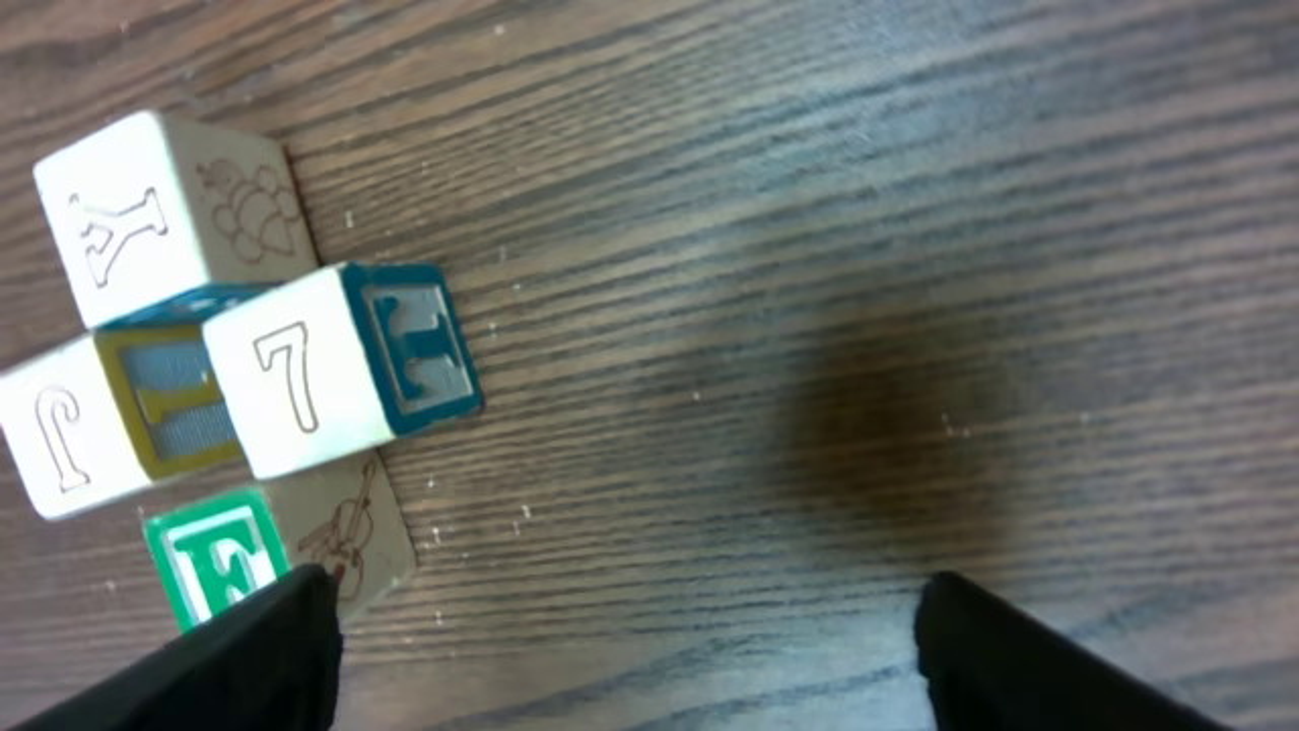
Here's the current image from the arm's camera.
(1) For a loop over y counting down from height-1 in top-left-origin pixel coordinates, which is reached first, the cream cube near column 169, row 195 or the letter block near column 339, row 354?
Solution: the letter block
(2) If I push the letter block near column 339, row 354 from its right side, will it move toward the centre or away from the centre of the photo?
Solution: away from the centre
(3) If I add a logo on one half, which half makes it overlap the letter block near column 339, row 354, right or left?
Solution: left
